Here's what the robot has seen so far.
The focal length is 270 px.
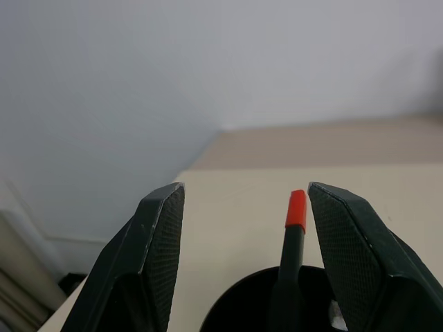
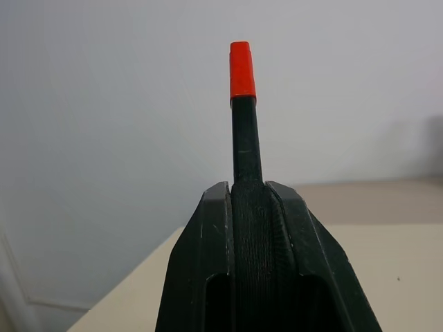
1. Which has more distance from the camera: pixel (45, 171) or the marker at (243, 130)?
pixel (45, 171)
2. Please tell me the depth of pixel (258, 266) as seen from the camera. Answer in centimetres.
6.6
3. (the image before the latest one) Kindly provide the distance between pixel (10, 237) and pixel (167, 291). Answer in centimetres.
112.8
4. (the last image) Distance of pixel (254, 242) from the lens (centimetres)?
7.0
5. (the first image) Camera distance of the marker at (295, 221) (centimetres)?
17.7
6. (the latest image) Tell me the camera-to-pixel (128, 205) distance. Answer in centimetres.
75.5
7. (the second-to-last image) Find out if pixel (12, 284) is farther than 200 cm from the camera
no
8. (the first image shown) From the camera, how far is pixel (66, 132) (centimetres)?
79.2
